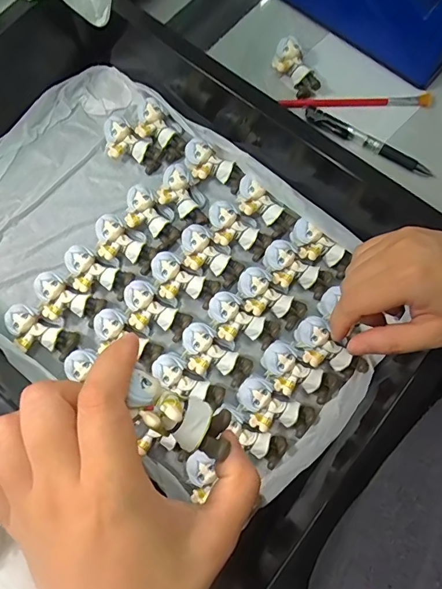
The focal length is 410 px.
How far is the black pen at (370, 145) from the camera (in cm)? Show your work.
Edges: (305, 112), (431, 177)
Physical span across the line of sight ≈ 14.4 cm
Span in the image = √((431 - 305)² + (177 - 112)²) = 142 px
Distance = focal length × physical span / span in the image = 410 × 14.4 / 142 = 41.6 cm
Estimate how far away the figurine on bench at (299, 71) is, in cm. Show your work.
Edges: (281, 39), (313, 96)
Physical span across the line of sight ≈ 6.8 cm
Span in the image = √((313 - 281)² + (96 - 39)²) = 65 px
Distance = focal length × physical span / span in the image = 410 × 6.8 / 65 = 42.9 cm
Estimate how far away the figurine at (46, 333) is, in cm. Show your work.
Edges: (5, 312), (75, 350)
Physical span across the line of sight ≈ 6.8 cm
Span in the image = √((75 - 5)² + (350 - 312)²) = 80 px
Distance = focal length × physical span / span in the image = 410 × 6.8 / 80 = 34.9 cm
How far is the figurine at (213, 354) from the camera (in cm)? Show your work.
Edges: (182, 332), (243, 381)
Physical span across the line of sight ≈ 6.6 cm
Span in the image = √((243 - 182)² + (381 - 332)²) = 78 px
Distance = focal length × physical span / span in the image = 410 × 6.6 / 78 = 34.7 cm
